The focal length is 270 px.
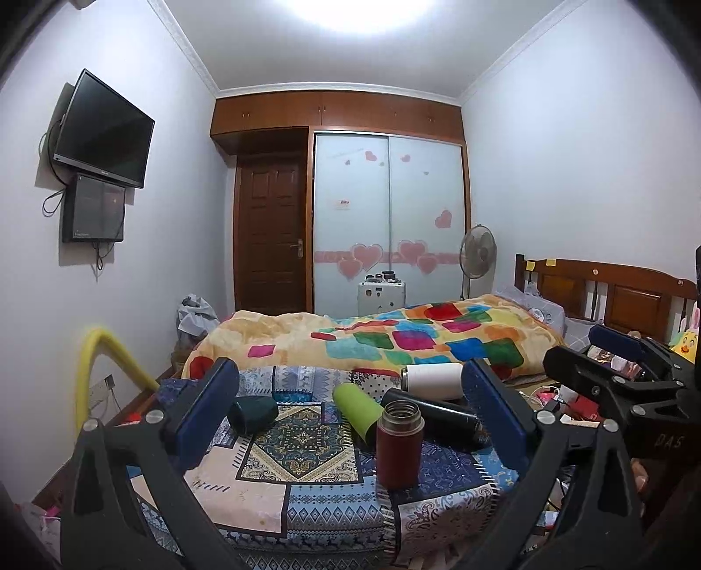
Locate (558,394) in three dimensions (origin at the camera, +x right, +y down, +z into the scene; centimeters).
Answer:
(64.3, 34.8, 59.9)

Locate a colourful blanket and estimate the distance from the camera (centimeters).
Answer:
(394,338), 102.1 centimeters

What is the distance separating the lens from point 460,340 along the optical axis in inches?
39.71

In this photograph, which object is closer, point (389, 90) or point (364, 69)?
point (364, 69)

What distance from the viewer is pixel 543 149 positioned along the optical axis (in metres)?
1.272

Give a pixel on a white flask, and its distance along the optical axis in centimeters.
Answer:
[432,380], 50.7 centimeters

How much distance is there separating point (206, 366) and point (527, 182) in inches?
83.52

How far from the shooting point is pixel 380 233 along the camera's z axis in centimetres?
239.2

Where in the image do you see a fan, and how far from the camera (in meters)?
(478, 254), 1.926 meters

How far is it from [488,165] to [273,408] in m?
2.415

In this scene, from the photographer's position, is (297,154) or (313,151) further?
(297,154)

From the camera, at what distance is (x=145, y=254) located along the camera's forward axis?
130.7 centimetres

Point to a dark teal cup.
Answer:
(254, 415)

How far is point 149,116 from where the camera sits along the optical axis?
1.094 m

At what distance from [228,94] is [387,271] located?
2400mm

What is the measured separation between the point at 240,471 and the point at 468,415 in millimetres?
370

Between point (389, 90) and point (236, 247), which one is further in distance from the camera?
point (236, 247)

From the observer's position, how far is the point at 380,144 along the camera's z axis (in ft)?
7.554

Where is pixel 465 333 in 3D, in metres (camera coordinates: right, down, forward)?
(0.489, 0.216, 1.068)

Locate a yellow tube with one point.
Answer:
(85, 365)

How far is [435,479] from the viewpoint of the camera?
0.967ft

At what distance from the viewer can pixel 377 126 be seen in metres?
2.247

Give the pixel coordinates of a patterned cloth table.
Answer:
[281,478]
